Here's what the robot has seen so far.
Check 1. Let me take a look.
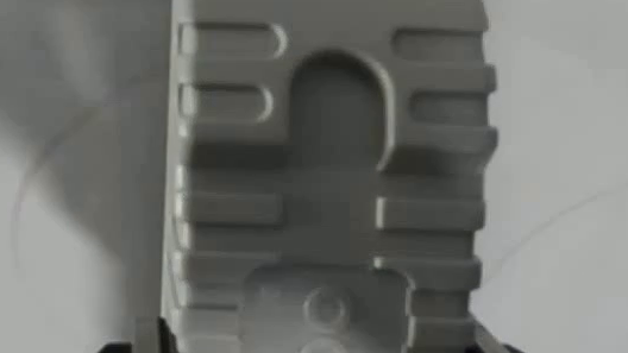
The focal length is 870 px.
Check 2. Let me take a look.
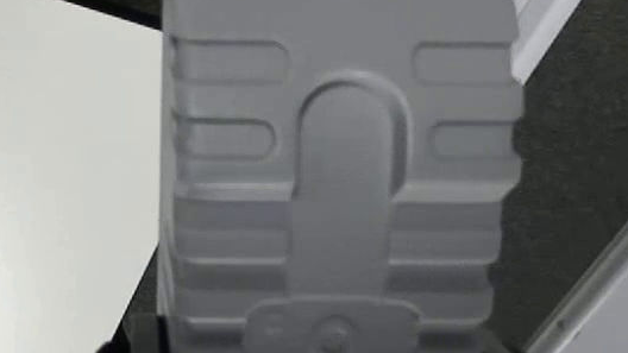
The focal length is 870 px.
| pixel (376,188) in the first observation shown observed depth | 0.15 metres |
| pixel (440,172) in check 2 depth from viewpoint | 0.14 metres |
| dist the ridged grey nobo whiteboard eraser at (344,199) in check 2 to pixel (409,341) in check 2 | 0.03 metres |
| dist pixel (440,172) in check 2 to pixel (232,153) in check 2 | 0.03 metres |
